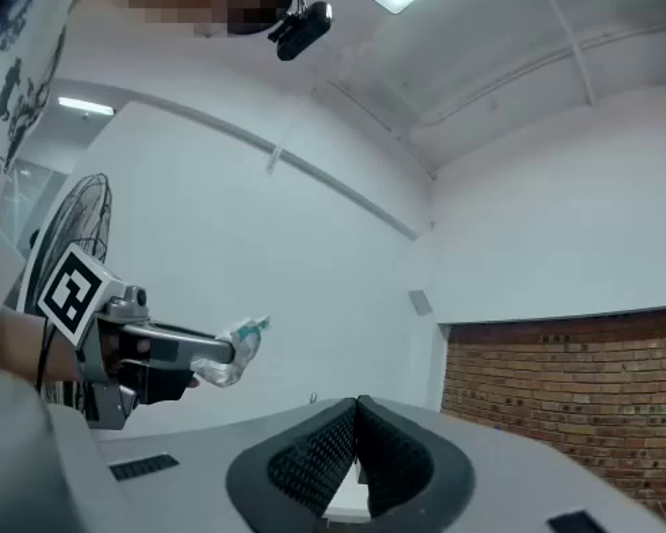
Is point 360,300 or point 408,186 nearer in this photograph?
point 360,300

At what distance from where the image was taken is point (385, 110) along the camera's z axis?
191.0cm

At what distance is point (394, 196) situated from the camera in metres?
1.803

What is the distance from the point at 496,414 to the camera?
3.155ft

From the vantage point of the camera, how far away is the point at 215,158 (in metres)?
1.149

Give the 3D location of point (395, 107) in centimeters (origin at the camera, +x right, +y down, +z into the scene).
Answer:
(61.4, -169.5, 184.7)

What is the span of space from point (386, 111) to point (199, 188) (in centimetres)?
197.6

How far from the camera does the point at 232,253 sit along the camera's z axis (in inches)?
42.90

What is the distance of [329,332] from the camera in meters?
1.255

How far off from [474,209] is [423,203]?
55.5 cm

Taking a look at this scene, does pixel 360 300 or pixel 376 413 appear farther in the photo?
pixel 360 300

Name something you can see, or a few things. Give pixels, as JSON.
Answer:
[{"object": "fan", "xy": [76, 219]}, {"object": "brick wall", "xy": [597, 395]}]

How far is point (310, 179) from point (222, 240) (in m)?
0.756

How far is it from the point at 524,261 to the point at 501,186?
31.23 inches

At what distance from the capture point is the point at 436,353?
148.8 cm

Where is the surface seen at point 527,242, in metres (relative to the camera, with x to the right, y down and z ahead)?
(1.412, -0.222, 1.134)

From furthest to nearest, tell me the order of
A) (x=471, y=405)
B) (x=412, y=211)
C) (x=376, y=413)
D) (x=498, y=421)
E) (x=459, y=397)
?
1. (x=412, y=211)
2. (x=459, y=397)
3. (x=471, y=405)
4. (x=498, y=421)
5. (x=376, y=413)

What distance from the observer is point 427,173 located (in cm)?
227.1
